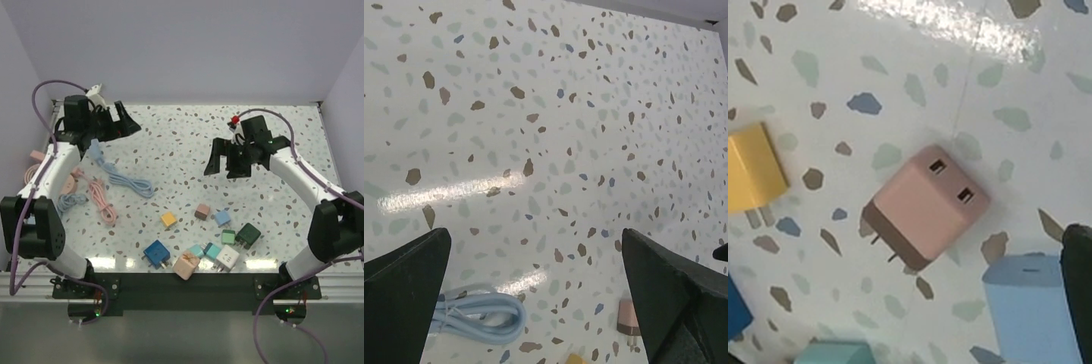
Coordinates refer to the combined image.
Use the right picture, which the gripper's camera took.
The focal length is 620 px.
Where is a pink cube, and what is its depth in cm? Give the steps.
Location: (923, 207)
Edges: (889, 242), (962, 171)
Span in pixels = √((962 - 889)² + (242 - 171)²) = 102 px
Real span ≈ 4.8 cm
Distance from the camera = focal length · real span / span in pixels = 620 · 4.8 / 102 = 29.2 cm
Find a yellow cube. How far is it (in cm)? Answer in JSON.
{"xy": [743, 168], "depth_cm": 33.1}
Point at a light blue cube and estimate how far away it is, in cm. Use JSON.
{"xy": [1033, 311], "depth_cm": 26.5}
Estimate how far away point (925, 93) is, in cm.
28.6
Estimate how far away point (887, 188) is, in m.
0.28
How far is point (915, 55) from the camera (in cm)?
28.1
